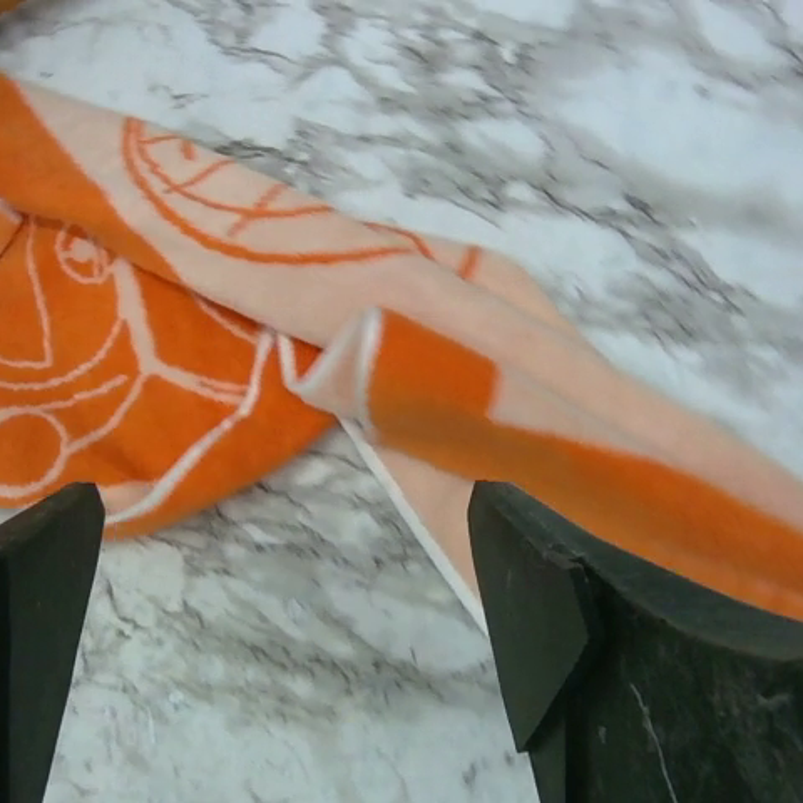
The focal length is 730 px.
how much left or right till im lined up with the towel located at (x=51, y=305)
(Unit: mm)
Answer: left by 127 mm
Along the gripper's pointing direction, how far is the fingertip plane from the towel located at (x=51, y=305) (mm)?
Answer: 193 mm
